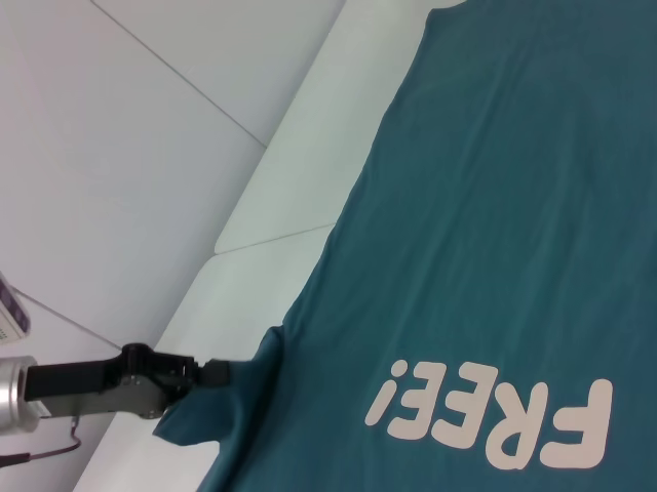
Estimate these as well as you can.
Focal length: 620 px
Operator: Tell me the distance between the camera and the point at (538, 434). (Unit: m) Digits only.
Robot: 0.336
Operator: Need to know the nearer one: the point at (301, 179) or the point at (363, 420).
Robot: point at (363, 420)
Operator: Range to the point at (522, 325) in m? Digits only.
Robot: 0.387
Operator: Verify: the point at (176, 97) has smaller depth from the camera than the point at (623, 328).
Robot: No
Operator: Work out how far the point at (427, 263) is from the camera's viewpoint. (Unit: m) Digits only.
Robot: 0.497
Operator: Straight-line distance, the point at (176, 97) to the point at (301, 179) in m? Digits only.
Robot: 0.271
Operator: Tell me the distance between the point at (538, 434) and the point at (427, 263). (Unit: m) Digits only.
Robot: 0.186
